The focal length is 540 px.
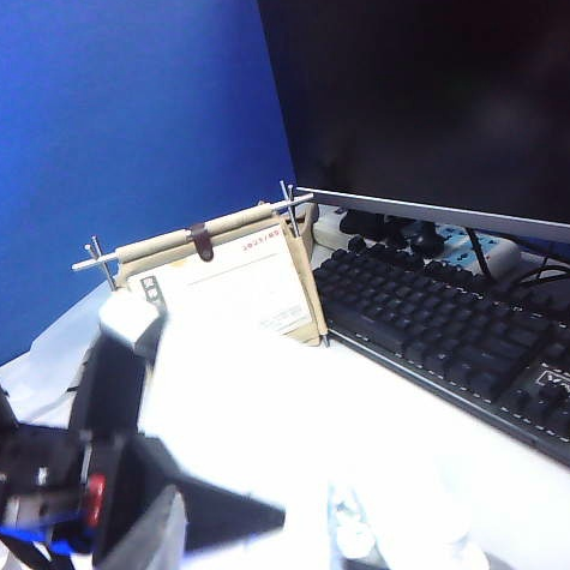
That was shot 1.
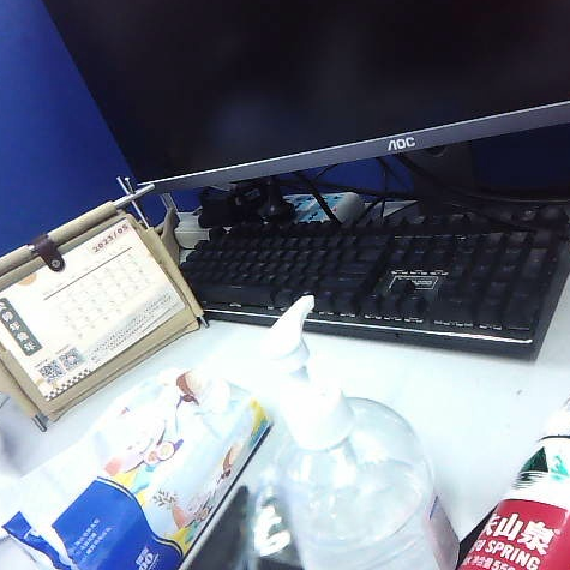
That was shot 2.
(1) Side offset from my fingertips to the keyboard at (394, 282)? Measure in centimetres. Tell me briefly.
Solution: I'd say 7.9 centimetres right.
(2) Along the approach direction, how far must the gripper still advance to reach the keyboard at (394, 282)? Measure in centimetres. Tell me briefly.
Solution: Around 34.7 centimetres forward.
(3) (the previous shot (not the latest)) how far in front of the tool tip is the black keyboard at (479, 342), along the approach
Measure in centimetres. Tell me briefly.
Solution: 32.2 centimetres more.
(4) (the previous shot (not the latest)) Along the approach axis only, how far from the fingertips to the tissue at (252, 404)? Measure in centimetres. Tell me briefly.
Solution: 14.2 centimetres.
